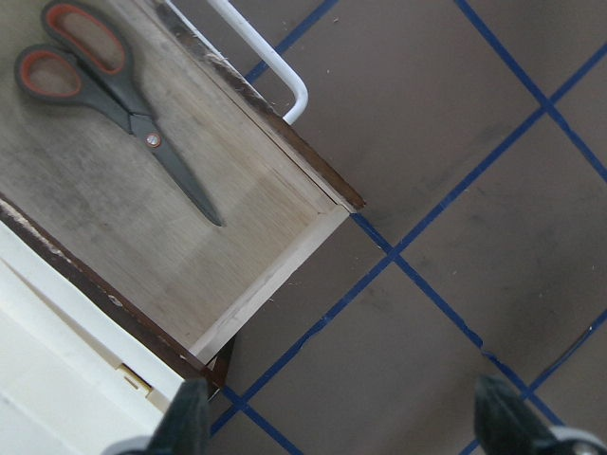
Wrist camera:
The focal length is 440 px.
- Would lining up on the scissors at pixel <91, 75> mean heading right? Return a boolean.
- false
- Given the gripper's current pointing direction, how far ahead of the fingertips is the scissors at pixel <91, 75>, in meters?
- ~0.174 meters
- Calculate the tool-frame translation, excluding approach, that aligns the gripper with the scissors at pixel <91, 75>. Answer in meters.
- left: 0.169 meters and up: 0.152 meters
